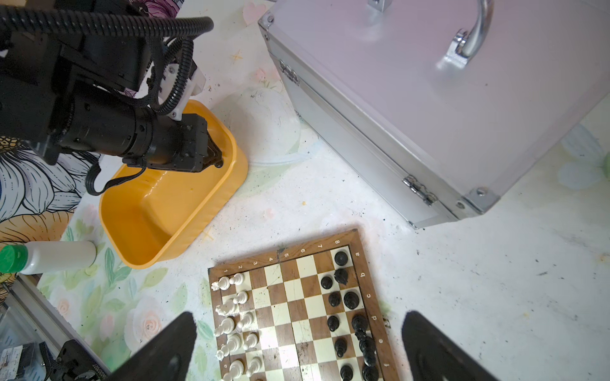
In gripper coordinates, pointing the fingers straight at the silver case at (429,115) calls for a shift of 9.9 cm to the right and 7.0 cm up.
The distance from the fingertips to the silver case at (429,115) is 16.1 cm.
